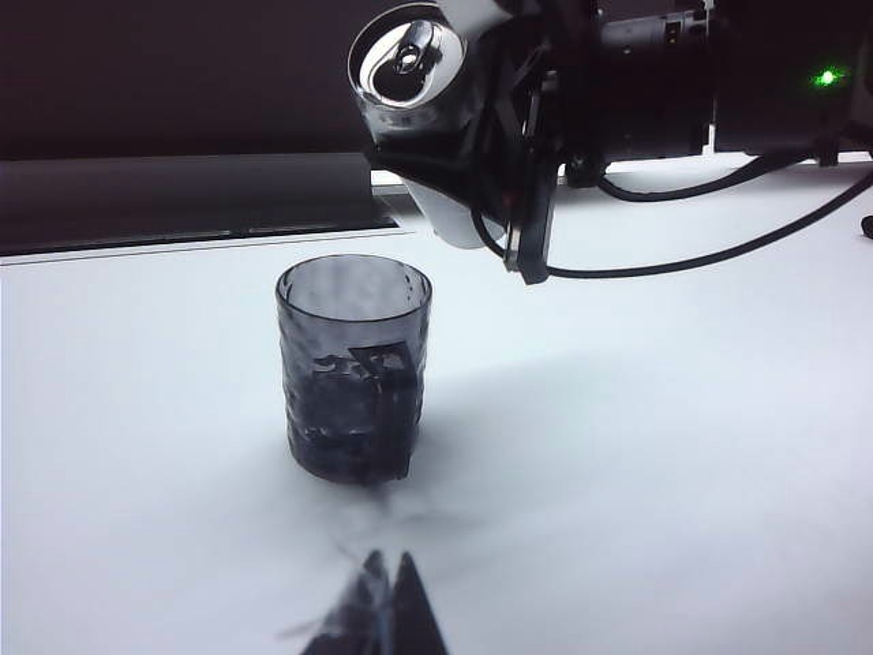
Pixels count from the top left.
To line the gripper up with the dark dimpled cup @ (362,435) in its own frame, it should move 3.5 centimetres to the left and 11.6 centimetres down.
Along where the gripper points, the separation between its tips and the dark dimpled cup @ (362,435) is 17.7 centimetres.
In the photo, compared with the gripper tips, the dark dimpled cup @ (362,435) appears higher.
